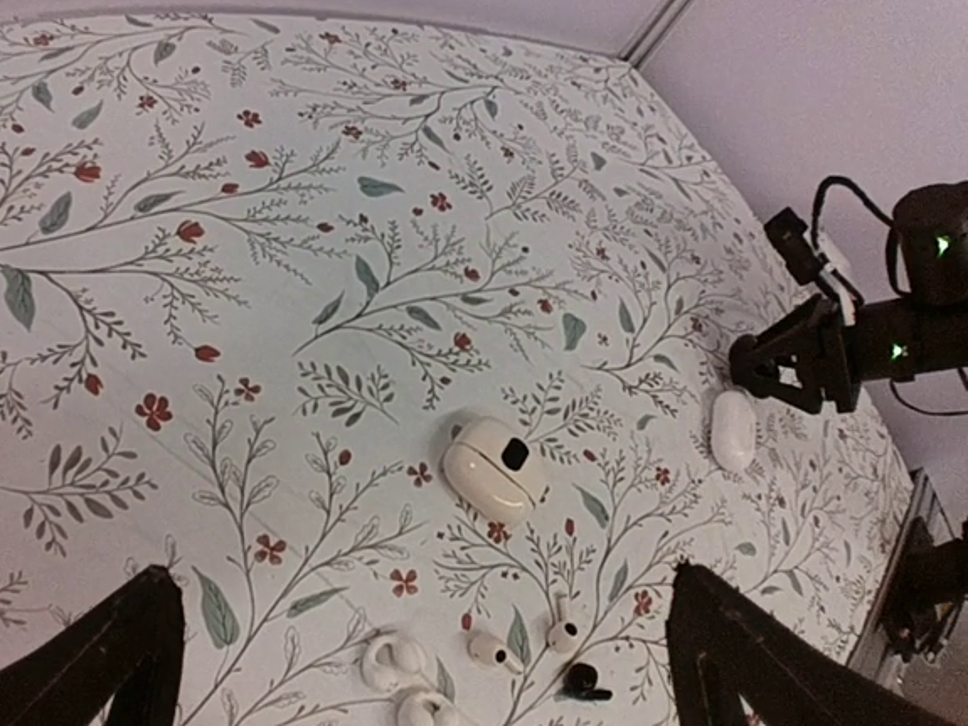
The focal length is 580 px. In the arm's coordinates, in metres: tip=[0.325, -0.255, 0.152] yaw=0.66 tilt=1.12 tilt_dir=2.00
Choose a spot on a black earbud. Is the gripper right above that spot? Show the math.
Black earbud: pixel (581, 679)
Going straight down, the gripper lands at: (269, 634)
Error right in the picture ≈ 0.151 m
Error up in the picture ≈ -0.021 m
Picture right, in the arm's axes = (cos(yaw), sin(yaw)) = (cos(0.66), sin(0.66)) = (0.790, 0.613)
Picture up, in the arm's axes = (-sin(yaw), cos(yaw)) = (-0.613, 0.790)
Move = error right × picture right + error up × picture up = 0.151 × (0.790, 0.613) + (-0.021) × (-0.613, 0.790) = (0.132, 0.076) m
New position = tip + move = (0.325, -0.255) + (0.132, 0.076) = (0.457, -0.179) m
Length of the move = √(0.132² + 0.076²) = 0.152 m
Lined up (within 0.02 m)? 0.152 ≥ 0.02, so no
